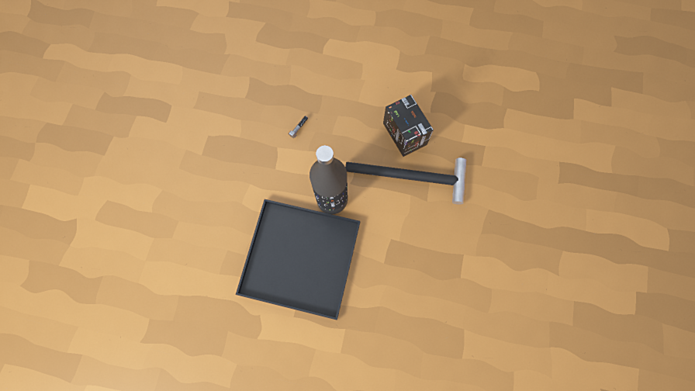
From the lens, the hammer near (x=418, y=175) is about 103 centimeters away.
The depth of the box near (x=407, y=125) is 100 centimeters.
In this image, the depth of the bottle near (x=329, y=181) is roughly 83 centimeters.
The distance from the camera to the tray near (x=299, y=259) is 100 centimeters.
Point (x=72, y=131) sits 110 centimeters from the camera.
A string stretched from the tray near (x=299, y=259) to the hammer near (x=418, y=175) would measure 35 centimeters.
